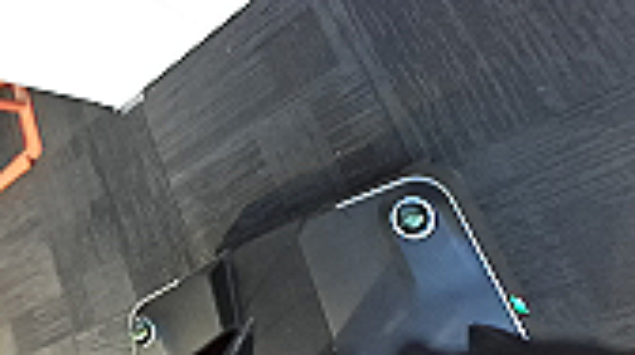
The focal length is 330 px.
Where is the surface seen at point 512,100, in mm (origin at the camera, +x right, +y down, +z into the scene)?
(393, -155, 633)

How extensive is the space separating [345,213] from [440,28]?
0.47 m

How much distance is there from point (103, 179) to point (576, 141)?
1267 millimetres

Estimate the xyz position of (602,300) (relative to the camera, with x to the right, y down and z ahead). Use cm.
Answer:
(51.9, 21.1, 57.6)

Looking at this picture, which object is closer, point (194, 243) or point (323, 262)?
point (323, 262)

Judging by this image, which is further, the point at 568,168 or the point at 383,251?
the point at 568,168

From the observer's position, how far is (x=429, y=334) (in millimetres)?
415

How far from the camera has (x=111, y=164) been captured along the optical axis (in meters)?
1.07

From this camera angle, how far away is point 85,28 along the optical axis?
2.407 feet

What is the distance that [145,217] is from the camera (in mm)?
1014

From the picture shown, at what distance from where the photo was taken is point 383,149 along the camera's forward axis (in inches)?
28.71

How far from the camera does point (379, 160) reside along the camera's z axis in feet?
2.40

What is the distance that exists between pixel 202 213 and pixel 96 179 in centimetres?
46.3

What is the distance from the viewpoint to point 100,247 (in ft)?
3.59

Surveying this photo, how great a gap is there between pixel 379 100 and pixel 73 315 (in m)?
1.25

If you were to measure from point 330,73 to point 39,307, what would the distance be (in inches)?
53.56

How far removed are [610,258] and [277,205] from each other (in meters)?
0.66

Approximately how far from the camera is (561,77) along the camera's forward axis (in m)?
0.60

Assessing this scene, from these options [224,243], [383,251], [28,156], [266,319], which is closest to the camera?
[383,251]

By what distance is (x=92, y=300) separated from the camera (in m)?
1.11

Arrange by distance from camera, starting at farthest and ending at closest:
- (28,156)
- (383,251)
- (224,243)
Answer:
(28,156) > (224,243) > (383,251)

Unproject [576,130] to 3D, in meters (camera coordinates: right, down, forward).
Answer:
(0.486, -0.091, 0.593)

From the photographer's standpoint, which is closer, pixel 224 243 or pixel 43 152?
pixel 224 243
